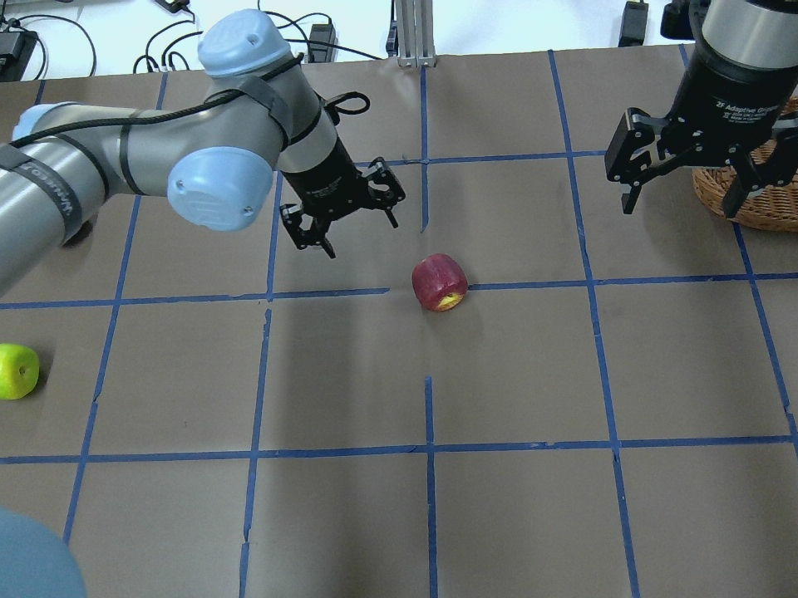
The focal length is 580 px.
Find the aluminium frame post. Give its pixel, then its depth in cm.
(416, 18), 97.1 cm
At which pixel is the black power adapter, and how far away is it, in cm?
(634, 22), 115.5 cm
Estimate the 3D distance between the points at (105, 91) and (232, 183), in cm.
82.3
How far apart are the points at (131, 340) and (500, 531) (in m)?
0.599
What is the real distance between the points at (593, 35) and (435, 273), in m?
0.707
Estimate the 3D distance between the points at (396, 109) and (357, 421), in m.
0.560
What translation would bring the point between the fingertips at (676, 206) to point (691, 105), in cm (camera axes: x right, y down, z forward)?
-4.2, -5.6, -11.7
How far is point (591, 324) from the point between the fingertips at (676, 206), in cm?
32.2
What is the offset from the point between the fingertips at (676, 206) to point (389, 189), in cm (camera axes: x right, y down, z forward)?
-27.7, -4.7, 16.8
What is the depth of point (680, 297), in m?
0.859
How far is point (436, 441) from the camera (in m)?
0.792
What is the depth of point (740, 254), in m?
0.877
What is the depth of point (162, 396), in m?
0.835
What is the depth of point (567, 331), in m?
0.844
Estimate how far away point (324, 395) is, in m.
0.827
